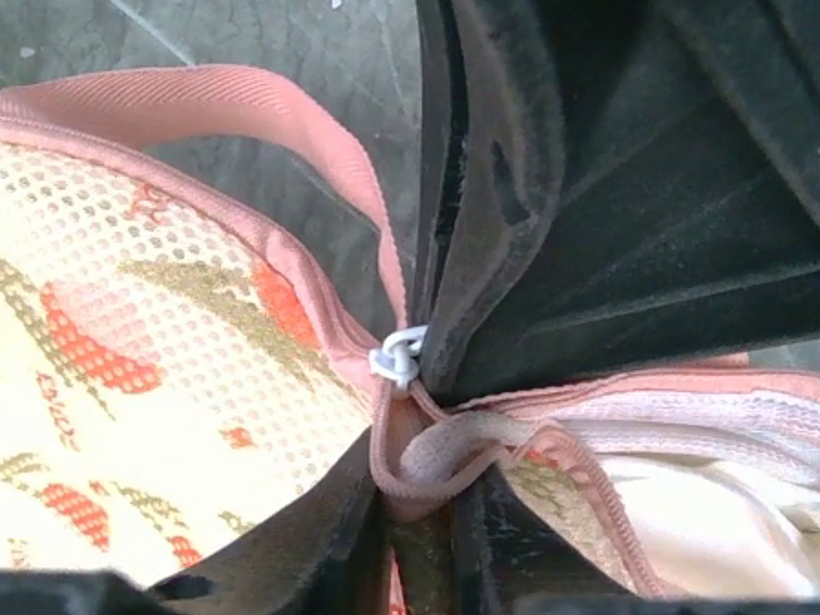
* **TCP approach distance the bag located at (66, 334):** 1.0 in
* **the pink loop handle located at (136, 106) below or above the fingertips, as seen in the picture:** above
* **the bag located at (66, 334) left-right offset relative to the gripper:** left: 3.0 in
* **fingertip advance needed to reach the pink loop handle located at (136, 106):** 3.5 in
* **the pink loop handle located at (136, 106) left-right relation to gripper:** left
